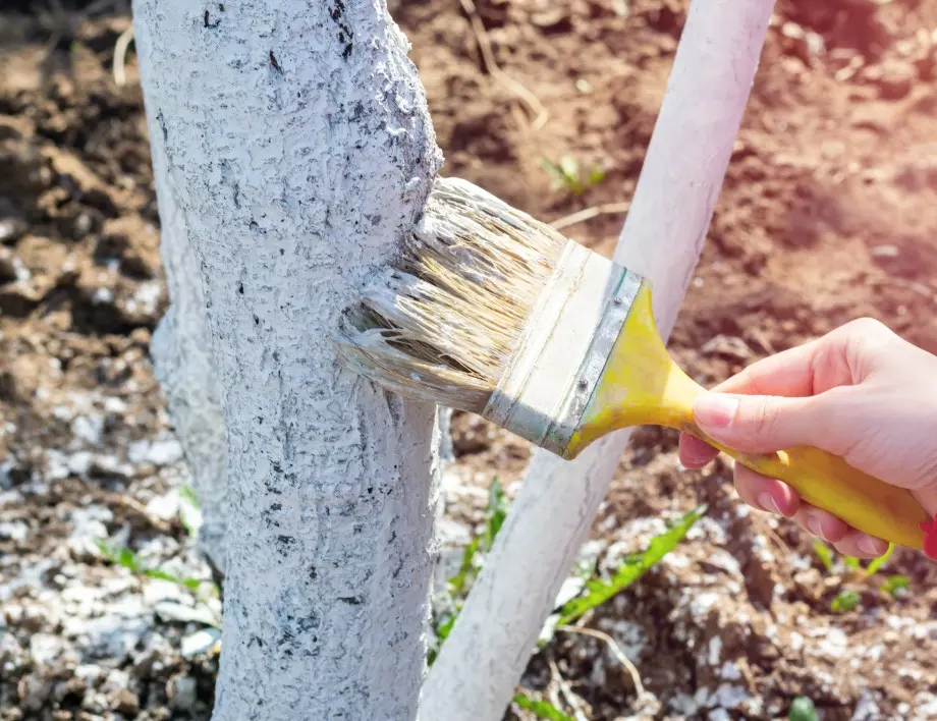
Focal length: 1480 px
estimated depth of the white-stained bristle at pixel (451, 298) (inches) = 20
the metal ferrule at pixel (564, 348) camera distance (inches) = 20
distance camera to point (334, 264) (inches) = 20
